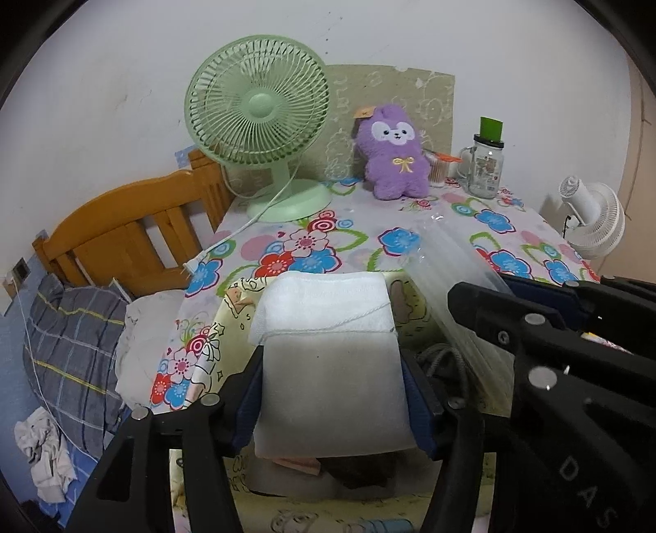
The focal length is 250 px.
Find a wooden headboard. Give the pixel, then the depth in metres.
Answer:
[122, 230], 0.535 metres

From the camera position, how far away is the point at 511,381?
8.9cm

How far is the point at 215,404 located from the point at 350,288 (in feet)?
0.265

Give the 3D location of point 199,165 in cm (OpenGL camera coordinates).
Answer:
(-29.4, 27.1, -46.3)

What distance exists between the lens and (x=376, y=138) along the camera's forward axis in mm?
431

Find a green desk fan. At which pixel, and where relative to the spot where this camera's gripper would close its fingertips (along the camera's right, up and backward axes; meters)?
[258, 102], offset (-0.094, 0.275, -0.124)

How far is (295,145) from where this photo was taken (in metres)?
0.338

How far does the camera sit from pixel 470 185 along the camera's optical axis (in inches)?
18.72

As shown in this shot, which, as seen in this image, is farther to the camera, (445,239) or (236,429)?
(445,239)

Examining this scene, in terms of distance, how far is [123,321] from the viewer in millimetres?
564

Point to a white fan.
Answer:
[594,221]

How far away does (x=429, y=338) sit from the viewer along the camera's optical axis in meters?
0.199

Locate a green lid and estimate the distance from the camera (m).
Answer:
[490, 128], 0.371 m

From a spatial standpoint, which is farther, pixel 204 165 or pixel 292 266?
pixel 204 165

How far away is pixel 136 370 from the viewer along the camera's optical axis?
0.319m

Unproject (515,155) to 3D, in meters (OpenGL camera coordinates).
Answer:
(0.549, 0.391, -0.523)

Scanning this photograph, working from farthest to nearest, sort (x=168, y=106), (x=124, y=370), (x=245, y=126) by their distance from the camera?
(x=168, y=106) → (x=124, y=370) → (x=245, y=126)

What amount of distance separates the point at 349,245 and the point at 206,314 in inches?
8.75

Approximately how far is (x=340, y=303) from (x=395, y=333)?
0.030 m

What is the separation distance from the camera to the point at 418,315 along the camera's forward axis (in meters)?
0.184

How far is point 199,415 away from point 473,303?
107mm

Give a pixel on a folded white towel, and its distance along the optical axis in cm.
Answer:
[328,319], 11.3 cm

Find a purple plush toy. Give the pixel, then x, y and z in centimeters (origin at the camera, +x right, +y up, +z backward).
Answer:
(396,151), at (12.7, 26.1, -42.5)
